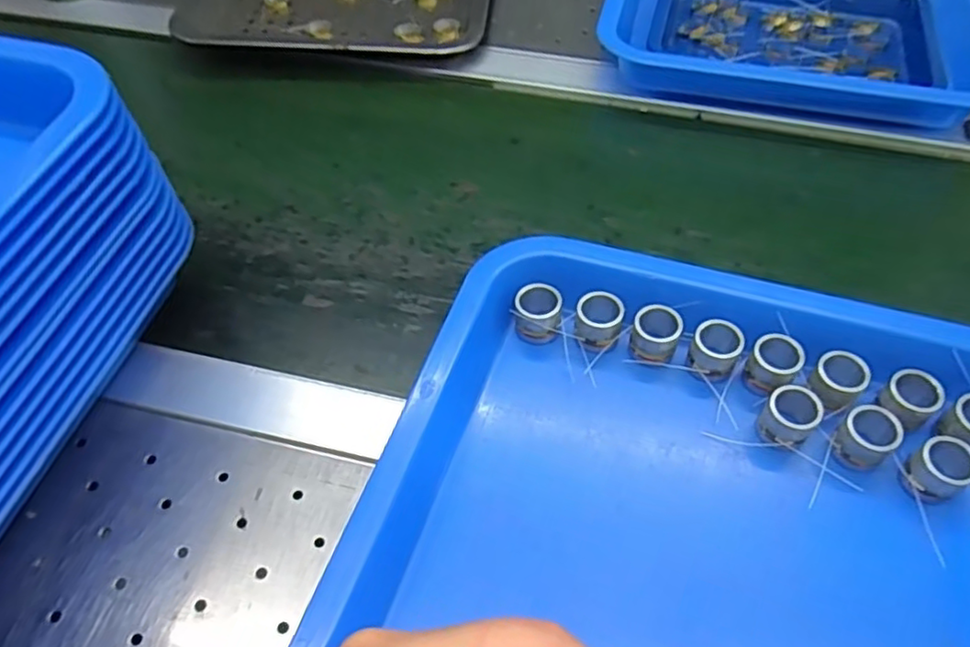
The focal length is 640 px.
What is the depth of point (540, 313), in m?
0.34
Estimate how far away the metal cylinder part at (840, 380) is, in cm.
32.2
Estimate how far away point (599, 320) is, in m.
0.33
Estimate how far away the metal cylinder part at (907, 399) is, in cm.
31.6
